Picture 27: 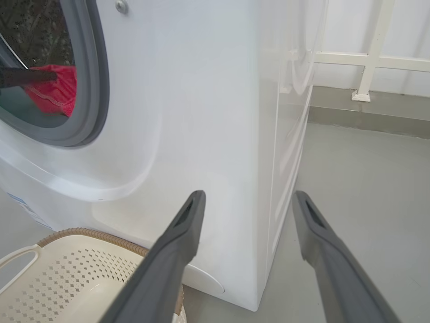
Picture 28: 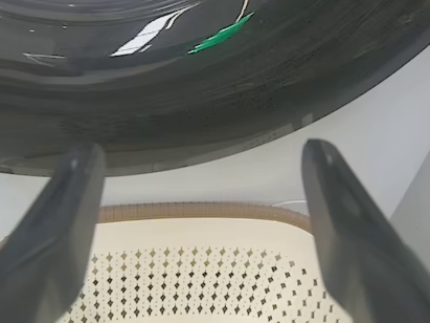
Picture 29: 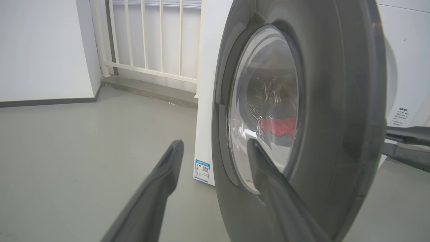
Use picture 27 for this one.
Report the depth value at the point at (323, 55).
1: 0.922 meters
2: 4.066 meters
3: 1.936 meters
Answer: 1
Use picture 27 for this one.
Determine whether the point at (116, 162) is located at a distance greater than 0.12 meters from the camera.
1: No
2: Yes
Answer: 2
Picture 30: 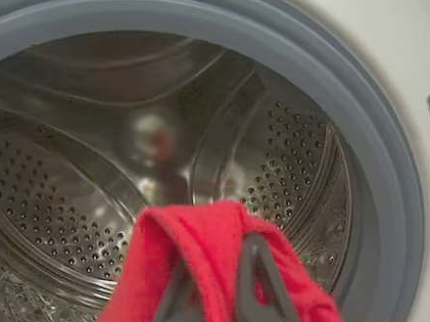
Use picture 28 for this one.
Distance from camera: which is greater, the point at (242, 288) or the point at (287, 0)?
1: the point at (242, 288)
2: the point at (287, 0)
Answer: 1
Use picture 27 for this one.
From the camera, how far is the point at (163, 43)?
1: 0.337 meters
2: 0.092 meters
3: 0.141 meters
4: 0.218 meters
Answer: 3
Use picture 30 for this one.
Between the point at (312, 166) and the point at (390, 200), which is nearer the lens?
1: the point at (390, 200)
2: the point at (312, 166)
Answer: 1
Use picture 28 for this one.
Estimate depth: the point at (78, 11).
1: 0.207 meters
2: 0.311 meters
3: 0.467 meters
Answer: 2
